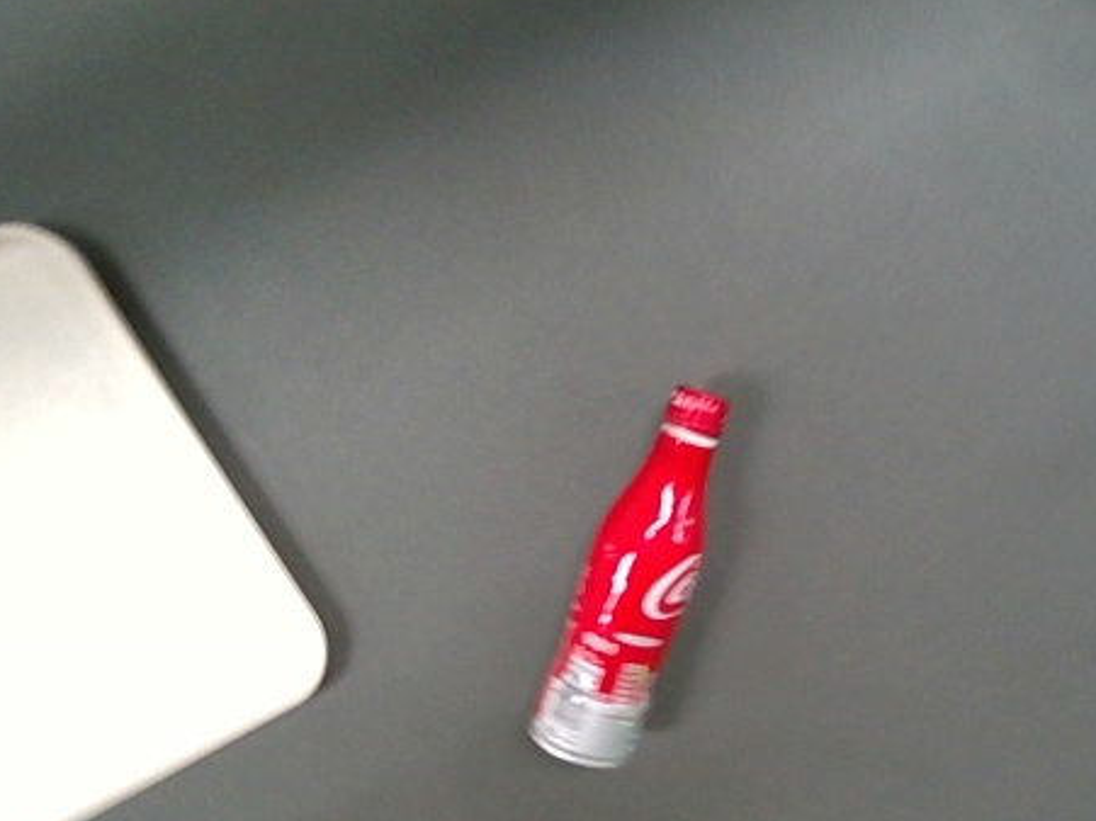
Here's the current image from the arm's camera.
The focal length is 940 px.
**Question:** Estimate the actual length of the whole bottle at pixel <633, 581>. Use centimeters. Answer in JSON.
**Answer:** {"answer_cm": 18.5}

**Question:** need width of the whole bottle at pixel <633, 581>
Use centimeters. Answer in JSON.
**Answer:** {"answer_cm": 5.1}

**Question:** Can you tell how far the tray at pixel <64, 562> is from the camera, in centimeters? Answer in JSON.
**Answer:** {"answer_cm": 48.2}

